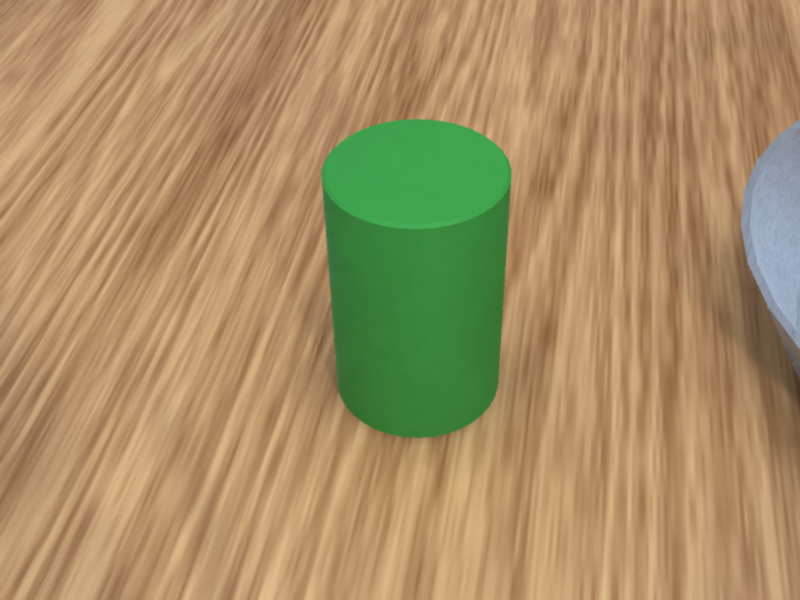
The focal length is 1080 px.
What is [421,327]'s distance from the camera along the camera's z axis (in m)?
0.32

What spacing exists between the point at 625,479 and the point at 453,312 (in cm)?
7.9

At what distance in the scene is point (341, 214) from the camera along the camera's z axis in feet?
1.00

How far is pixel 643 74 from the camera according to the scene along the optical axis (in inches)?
20.73

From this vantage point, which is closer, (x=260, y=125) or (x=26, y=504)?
(x=26, y=504)

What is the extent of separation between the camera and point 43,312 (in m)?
0.40

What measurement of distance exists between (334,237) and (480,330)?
54 mm

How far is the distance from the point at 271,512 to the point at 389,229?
0.10 meters

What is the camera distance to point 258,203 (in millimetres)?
451

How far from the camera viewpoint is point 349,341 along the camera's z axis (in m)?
0.34

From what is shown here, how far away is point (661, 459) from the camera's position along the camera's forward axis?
0.34 meters

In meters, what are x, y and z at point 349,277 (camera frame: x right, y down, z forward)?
(-0.015, -0.007, 0.317)

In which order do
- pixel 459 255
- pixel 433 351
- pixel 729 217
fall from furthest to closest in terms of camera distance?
1. pixel 729 217
2. pixel 433 351
3. pixel 459 255

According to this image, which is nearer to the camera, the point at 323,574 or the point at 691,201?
the point at 323,574

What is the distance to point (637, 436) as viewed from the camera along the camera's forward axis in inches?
13.85

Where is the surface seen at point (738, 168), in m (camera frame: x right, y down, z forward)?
(0.146, -0.057, 0.465)

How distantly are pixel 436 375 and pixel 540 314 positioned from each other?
0.255 feet
